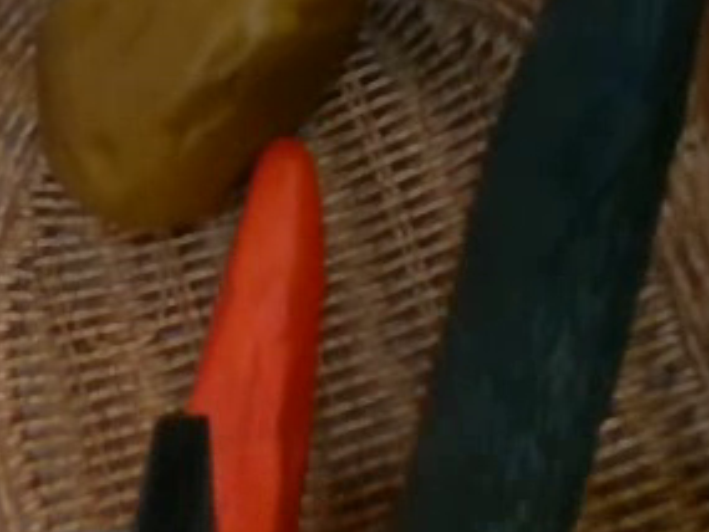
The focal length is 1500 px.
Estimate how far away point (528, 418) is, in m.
0.290
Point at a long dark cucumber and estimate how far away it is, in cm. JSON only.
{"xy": [580, 222], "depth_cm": 28.2}
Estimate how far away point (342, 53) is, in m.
0.367
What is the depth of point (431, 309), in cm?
36.3
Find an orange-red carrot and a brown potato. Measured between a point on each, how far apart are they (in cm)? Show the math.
Orange-red carrot: pixel (264, 359), depth ≈ 34.9 cm
Brown potato: pixel (197, 43), depth ≈ 34.3 cm
Gap across the image ≈ 7.5 cm
Depth gap = 34.9 - 34.3 = 0.6 cm
Total distance = √(gap across the image² + depth gap²) = √(7.5² + 0.6²) = 7.5 cm
